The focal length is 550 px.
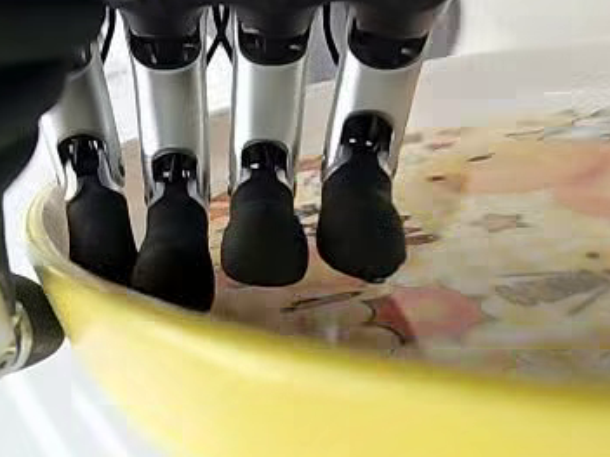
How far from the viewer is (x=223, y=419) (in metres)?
0.071

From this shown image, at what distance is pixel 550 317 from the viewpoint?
108 mm

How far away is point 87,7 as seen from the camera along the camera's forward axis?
6.1 cm

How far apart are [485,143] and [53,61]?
154mm

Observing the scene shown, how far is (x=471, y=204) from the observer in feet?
0.485

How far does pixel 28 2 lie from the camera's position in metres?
0.052

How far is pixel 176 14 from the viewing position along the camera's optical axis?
0.310 feet

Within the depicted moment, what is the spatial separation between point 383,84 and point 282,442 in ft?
0.289

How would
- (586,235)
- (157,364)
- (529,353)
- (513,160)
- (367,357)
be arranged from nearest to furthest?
(367,357)
(157,364)
(529,353)
(586,235)
(513,160)

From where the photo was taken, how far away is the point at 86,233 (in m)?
0.110

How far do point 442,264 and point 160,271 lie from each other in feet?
0.203

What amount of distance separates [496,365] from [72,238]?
0.274 ft

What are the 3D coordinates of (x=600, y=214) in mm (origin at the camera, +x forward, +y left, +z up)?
(135, -65, 3)

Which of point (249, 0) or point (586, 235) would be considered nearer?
point (249, 0)

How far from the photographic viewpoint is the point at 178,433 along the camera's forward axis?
0.261 feet

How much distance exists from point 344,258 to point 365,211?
1.0cm

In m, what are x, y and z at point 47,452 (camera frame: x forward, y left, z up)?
(0.663, 0.333, -0.294)

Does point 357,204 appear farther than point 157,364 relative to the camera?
Yes

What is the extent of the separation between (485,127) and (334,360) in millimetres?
175

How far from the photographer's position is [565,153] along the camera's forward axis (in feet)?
0.537

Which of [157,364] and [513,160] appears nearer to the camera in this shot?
[157,364]

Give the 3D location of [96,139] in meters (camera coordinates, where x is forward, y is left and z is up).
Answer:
(0.121, 0.048, 0.020)

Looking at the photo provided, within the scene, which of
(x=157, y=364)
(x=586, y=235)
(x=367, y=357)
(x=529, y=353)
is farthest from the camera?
(x=586, y=235)
